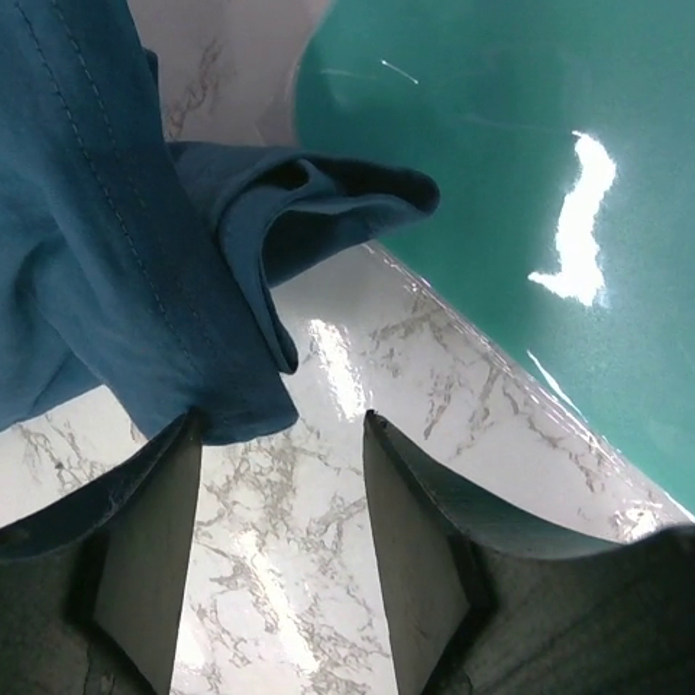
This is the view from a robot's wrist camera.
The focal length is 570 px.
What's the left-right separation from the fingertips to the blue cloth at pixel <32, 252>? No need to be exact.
7cm left.
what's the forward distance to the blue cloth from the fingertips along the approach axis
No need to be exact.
4cm.
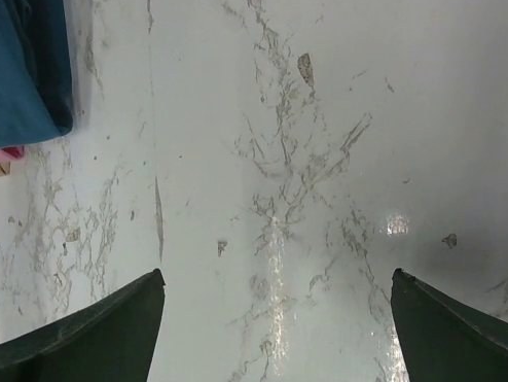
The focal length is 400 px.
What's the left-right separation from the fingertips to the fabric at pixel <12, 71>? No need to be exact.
17cm left.
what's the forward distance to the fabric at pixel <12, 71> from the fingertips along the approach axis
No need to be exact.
16cm.
